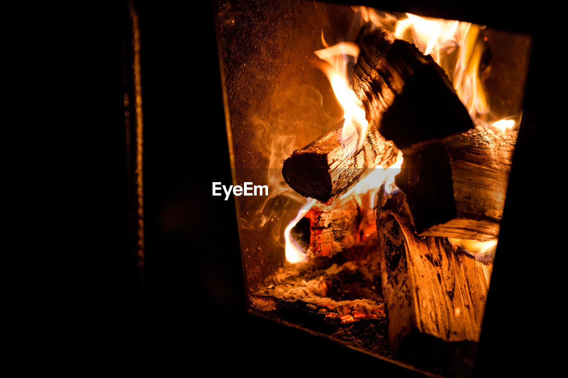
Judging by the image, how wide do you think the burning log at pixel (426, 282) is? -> roughly 11.9 cm
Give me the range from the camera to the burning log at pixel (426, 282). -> roughly 35.6 cm
